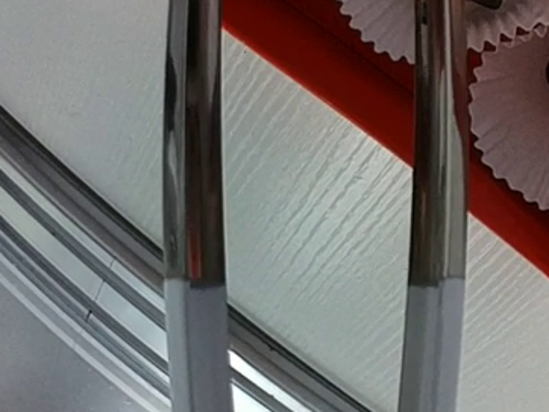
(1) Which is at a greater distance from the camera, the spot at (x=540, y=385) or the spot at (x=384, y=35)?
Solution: The spot at (x=540, y=385).
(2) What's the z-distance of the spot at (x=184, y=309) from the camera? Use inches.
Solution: Approximately 2.2 inches.
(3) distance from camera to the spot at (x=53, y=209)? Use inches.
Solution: Approximately 9.8 inches.
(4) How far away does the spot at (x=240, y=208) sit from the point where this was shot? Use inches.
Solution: Approximately 8.6 inches.
